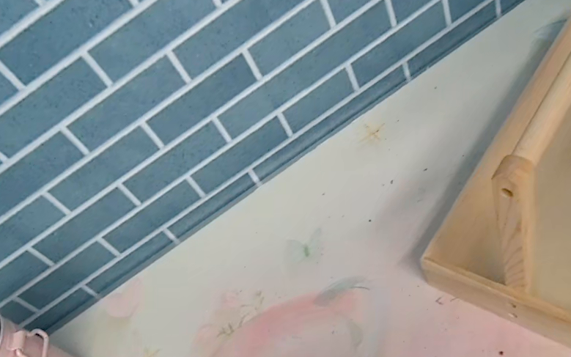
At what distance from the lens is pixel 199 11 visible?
471 millimetres

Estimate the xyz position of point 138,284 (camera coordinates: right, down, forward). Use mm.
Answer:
(-167, 117, 562)

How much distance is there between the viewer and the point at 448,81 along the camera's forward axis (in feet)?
1.786

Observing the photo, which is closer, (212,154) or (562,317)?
(562,317)

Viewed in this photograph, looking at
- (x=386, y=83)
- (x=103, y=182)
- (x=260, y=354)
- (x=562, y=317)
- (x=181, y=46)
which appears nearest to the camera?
(x=562, y=317)

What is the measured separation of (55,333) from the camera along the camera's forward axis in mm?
578

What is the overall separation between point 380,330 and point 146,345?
9.83 inches

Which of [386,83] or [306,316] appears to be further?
[386,83]

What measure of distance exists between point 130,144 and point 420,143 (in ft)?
0.961

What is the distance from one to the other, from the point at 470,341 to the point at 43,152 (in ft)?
1.335

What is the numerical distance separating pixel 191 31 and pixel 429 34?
279mm

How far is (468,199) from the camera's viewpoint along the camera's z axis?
417 mm

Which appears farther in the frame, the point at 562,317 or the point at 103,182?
the point at 103,182

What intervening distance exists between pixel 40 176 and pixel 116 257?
125mm

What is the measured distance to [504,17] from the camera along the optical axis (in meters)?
0.570

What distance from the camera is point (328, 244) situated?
0.479 meters

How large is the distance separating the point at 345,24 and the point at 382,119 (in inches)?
4.01

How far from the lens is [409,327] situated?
39.2 cm

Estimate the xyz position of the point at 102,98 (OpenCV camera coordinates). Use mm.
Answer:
(-167, -64, 471)

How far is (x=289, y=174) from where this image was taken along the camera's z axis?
0.562 meters

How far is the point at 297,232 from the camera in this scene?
505 mm

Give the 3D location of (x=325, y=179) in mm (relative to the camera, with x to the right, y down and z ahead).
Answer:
(44, 6, 532)

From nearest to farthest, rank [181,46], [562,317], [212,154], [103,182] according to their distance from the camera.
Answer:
[562,317]
[181,46]
[103,182]
[212,154]
